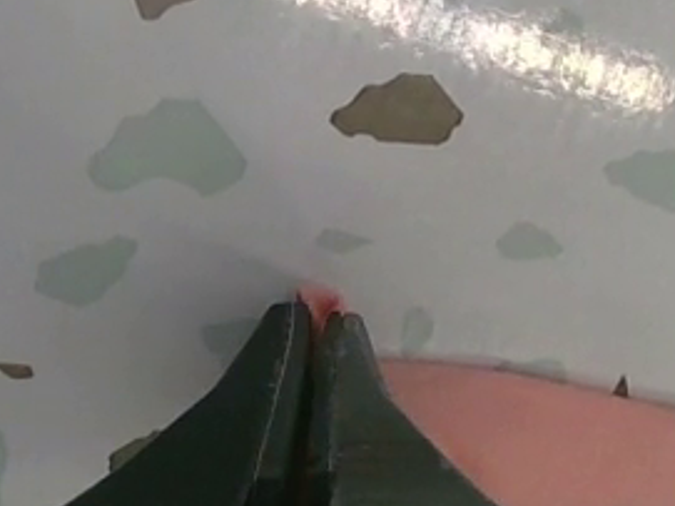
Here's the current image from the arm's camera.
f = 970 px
The point at (x=120, y=193) lies at roughly 14 cm from the camera.
Seen from the camera, of the point at (x=402, y=367) and the point at (x=217, y=407) the further one is the point at (x=402, y=367).
The range from the camera to the point at (x=546, y=195) is 15 cm.
The camera sees the point at (x=93, y=272) at a depth of 15 cm.
The point at (x=11, y=417) is at a depth of 15 cm.
